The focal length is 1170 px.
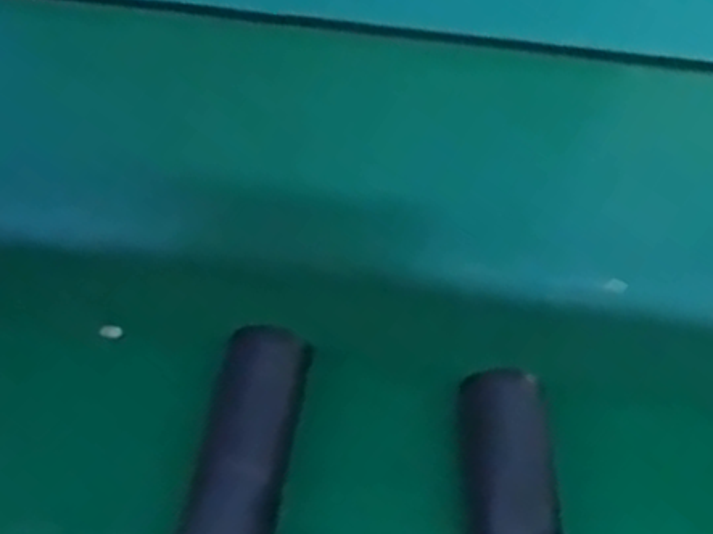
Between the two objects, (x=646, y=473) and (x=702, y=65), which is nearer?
(x=646, y=473)

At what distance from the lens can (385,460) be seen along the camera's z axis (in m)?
0.791

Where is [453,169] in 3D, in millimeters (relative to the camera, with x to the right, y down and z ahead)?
(106, -108, 1294)

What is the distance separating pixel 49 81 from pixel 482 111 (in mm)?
451

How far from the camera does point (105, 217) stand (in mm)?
1286

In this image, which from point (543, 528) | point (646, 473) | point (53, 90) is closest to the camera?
point (543, 528)

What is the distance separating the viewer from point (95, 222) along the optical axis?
129.3cm

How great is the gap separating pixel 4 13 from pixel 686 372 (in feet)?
2.189

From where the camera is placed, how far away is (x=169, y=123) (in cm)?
121.7

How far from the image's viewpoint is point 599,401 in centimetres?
80.1

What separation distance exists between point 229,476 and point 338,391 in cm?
10.9

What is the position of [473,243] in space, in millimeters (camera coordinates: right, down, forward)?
(129, -26, 1295)

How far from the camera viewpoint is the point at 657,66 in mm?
1167

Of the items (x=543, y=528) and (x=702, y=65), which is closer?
(x=543, y=528)

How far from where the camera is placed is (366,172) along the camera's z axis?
130.4cm

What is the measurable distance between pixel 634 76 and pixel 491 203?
0.208 m

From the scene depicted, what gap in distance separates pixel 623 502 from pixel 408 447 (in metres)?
0.144

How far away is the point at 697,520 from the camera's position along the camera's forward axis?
2.460 feet

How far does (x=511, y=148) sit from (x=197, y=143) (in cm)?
33.9

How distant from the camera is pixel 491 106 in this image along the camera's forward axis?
1244 millimetres

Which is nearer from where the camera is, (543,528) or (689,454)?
(543,528)

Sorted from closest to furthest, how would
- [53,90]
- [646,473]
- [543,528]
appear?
[543,528] → [646,473] → [53,90]

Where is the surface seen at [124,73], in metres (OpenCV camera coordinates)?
(-0.230, -0.192, 1.142)
